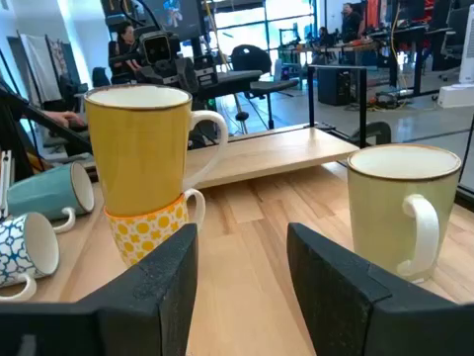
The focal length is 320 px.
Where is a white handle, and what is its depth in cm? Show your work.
Pixel: (419, 209)
Opposite edges: (416, 272), (423, 196)
Size in the image = √((423 - 416)² + (272 - 196)²) = 76 px
Physical size ≈ 6.4 cm
Depth = focal length × physical size / size in the image = 320 × 6.4 / 76 = 26.9 cm
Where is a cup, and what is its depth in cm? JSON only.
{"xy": [4, 256], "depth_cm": 36.6}
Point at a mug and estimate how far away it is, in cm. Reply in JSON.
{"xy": [401, 174], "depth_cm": 27.5}
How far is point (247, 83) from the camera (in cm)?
113.2
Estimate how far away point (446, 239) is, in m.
0.367
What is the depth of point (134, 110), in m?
0.253
